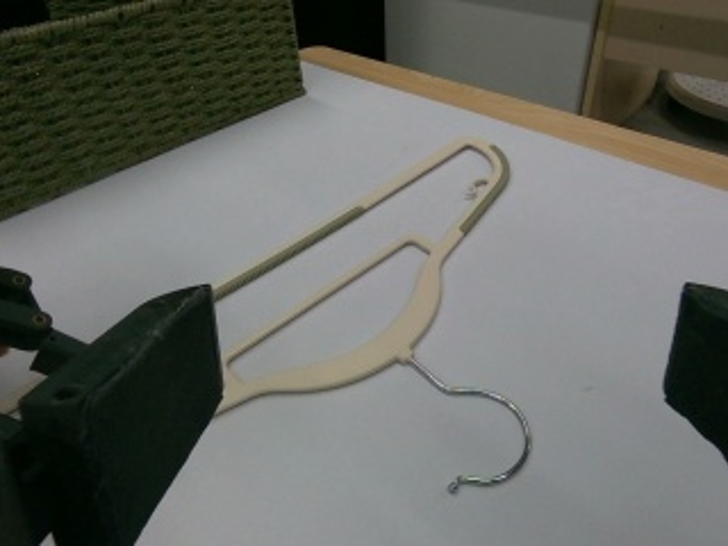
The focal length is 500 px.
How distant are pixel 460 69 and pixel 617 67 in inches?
19.04

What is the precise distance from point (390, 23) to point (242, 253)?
1.62m

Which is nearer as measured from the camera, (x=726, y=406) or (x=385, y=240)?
(x=726, y=406)

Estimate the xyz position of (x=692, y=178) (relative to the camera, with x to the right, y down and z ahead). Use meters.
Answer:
(0.270, -0.078, 0.387)

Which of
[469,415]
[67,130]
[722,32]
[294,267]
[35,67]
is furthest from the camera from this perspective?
[722,32]

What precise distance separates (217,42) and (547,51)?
1.23m

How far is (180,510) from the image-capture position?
0.21 m

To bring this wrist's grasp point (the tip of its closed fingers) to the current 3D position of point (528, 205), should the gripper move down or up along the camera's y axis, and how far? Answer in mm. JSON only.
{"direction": "up", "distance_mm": 55}

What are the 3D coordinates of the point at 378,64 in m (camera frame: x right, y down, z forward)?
(0.020, -0.270, 0.641)

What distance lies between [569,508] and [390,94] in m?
0.44

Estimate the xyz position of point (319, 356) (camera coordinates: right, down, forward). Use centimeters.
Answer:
(-2.3, 4.4, 26.7)

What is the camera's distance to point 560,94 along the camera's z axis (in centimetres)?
144.1

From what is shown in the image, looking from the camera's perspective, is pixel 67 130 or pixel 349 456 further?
pixel 67 130

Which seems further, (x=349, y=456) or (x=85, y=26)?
(x=85, y=26)

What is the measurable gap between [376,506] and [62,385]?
16.8 centimetres

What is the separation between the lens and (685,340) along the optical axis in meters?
0.09

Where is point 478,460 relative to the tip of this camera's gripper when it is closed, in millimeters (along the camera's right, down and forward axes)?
(34, 75, 101)

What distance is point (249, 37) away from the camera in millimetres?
472

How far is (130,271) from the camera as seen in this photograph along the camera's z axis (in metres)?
0.34

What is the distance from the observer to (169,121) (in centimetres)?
45.2

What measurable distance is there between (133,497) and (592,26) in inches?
60.63

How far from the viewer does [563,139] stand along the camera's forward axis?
41.4cm

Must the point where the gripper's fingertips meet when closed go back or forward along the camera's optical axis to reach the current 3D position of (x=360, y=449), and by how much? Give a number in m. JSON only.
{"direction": "forward", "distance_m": 0.112}

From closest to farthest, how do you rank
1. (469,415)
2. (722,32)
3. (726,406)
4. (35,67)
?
(726,406)
(469,415)
(35,67)
(722,32)

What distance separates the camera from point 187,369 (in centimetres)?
8.0

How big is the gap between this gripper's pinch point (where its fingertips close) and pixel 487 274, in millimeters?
198

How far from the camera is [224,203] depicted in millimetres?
390
